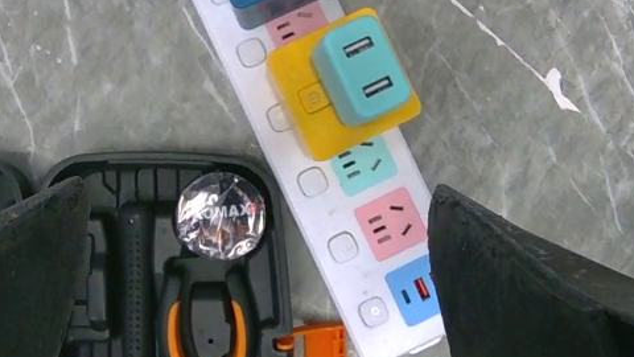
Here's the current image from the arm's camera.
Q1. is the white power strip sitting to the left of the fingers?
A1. no

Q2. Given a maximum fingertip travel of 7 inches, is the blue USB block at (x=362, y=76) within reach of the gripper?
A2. yes

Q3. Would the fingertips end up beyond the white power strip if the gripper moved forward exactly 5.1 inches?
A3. yes

